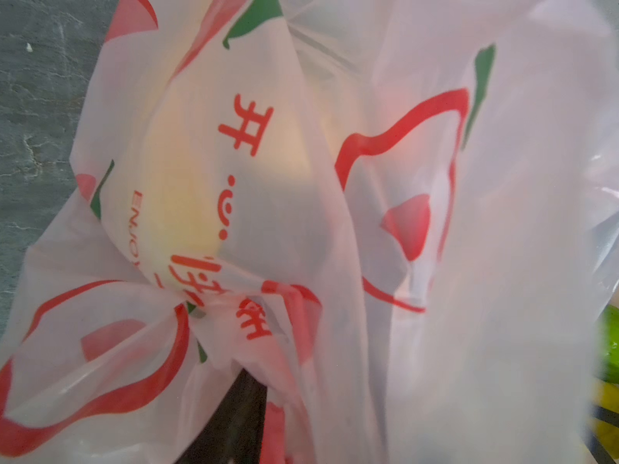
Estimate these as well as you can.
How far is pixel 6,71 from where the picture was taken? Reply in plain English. I'd estimate 14.1 cm.
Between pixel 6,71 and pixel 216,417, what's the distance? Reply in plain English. Roughly 20.6 cm in a straight line.
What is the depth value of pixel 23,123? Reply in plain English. Maybe 14.3 cm.
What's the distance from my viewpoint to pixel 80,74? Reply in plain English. 15.4 cm or so.
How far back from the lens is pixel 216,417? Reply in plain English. 6.4 cm.
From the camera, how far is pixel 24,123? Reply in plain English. 14.3 cm from the camera.
